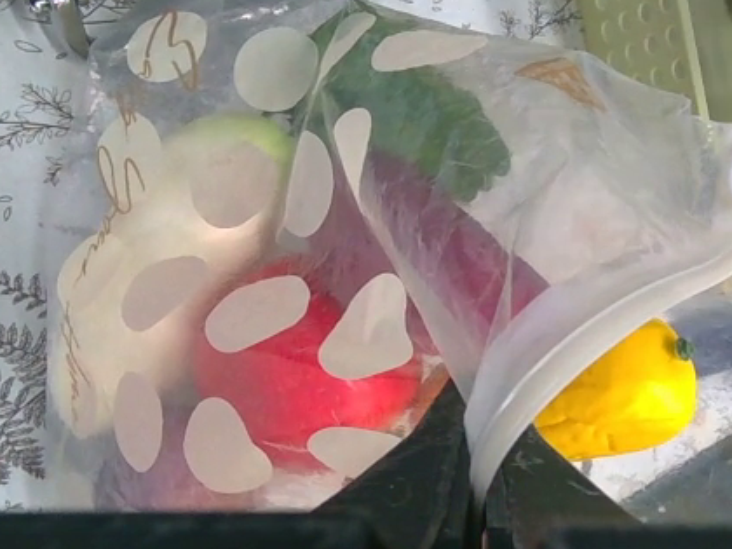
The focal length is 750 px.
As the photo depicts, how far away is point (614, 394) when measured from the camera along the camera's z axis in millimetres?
190

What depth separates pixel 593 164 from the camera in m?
0.134

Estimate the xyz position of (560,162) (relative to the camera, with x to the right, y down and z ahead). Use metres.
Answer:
(0.036, -0.021, 0.137)

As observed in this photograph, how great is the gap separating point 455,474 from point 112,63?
259mm

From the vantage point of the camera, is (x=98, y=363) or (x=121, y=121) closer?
(x=98, y=363)

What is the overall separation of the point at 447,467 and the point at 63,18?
252mm

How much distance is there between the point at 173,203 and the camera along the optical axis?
255 millimetres

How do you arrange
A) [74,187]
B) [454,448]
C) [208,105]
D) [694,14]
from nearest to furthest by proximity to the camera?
[454,448], [208,105], [74,187], [694,14]

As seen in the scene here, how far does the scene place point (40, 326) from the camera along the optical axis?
31.2 centimetres

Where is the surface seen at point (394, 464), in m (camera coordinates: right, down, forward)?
(0.004, 0.025, 0.097)

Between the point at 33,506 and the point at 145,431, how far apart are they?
10.0 centimetres

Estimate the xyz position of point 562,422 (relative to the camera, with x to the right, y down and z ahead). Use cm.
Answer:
(5.2, 3.9, 19.2)

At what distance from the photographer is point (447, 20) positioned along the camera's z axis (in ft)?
1.181

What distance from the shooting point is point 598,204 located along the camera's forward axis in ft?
0.414

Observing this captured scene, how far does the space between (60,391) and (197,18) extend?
14.4 centimetres

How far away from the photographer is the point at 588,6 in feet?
1.210

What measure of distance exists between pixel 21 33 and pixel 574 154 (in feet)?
0.814

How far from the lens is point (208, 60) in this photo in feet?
0.917

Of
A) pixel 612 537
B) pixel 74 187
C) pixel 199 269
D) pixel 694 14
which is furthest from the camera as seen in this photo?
pixel 694 14

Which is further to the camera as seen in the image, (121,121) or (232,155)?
(121,121)

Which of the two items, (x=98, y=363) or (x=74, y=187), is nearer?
(x=98, y=363)

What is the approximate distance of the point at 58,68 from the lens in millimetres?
312

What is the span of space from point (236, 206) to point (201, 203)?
0.014 meters
